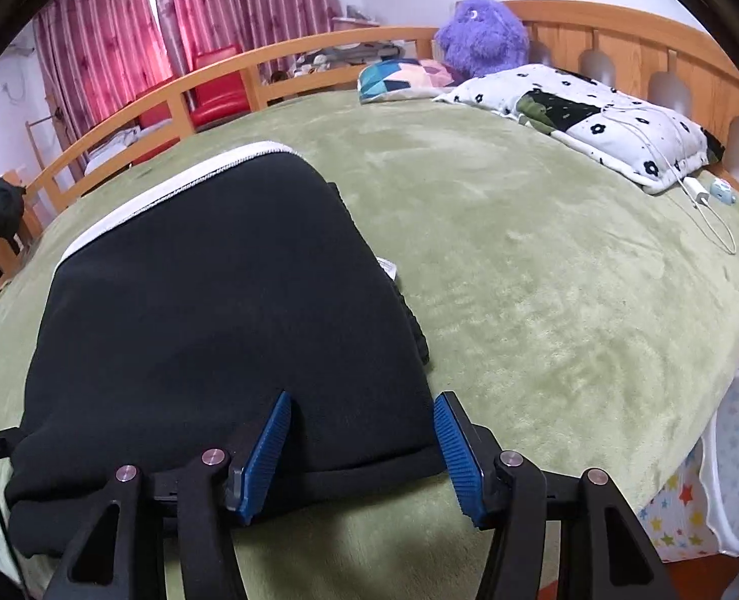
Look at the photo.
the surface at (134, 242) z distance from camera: 18.0 cm
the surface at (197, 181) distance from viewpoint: 19.7 cm
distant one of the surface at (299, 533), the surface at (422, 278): the surface at (422, 278)
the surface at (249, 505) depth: 6.0 cm
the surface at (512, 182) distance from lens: 29.5 cm
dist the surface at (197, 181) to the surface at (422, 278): 18.0 cm
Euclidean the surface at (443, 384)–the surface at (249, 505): 11.0 cm
